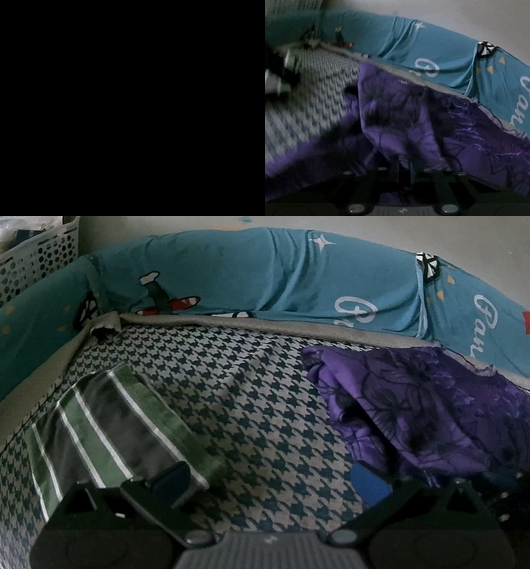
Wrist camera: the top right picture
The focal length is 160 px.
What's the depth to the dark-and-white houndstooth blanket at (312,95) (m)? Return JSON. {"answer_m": 0.283}
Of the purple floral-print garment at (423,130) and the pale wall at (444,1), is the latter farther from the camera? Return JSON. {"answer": true}
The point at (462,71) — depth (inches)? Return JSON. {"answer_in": 14.8}
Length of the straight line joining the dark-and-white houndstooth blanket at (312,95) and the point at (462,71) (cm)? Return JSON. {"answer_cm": 35.3}
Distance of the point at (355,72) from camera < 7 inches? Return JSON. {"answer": false}
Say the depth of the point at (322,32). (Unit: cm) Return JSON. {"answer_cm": 65.0}
